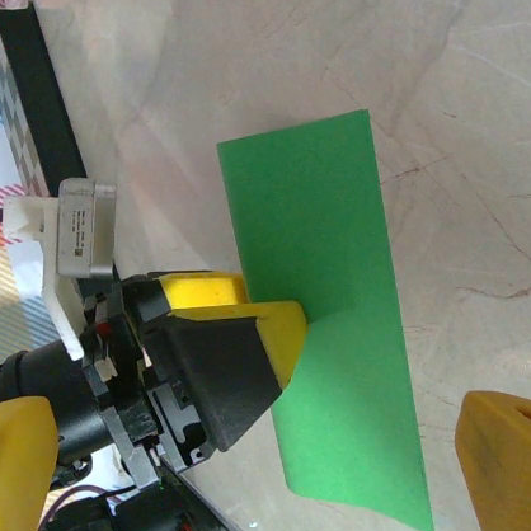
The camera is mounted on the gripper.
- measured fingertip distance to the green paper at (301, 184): 0.148 meters
